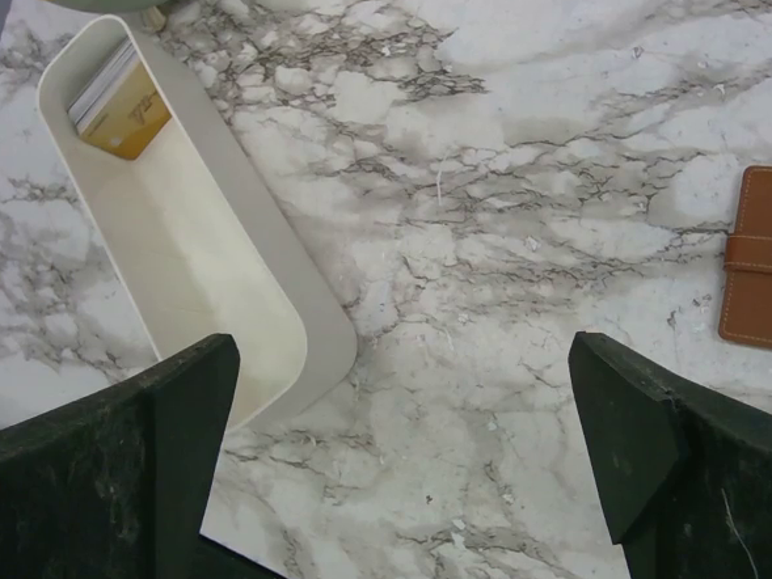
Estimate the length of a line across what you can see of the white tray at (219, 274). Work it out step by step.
Actual span ~ 12.4 cm
Opposite edges: (114, 267), (259, 176)
Apparent span = sqrt((259 - 114)**2 + (267 - 176)**2) = 171 px
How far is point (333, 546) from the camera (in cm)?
39.9
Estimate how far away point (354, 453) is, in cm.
40.3
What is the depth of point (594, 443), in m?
0.132
